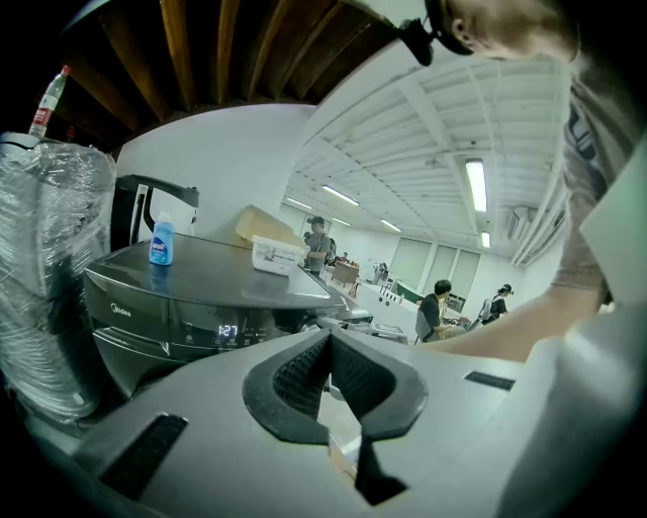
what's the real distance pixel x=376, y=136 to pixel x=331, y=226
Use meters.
4.64 metres
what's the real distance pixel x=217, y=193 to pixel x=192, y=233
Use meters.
0.48 metres
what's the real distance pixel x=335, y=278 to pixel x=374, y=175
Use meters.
3.34 metres
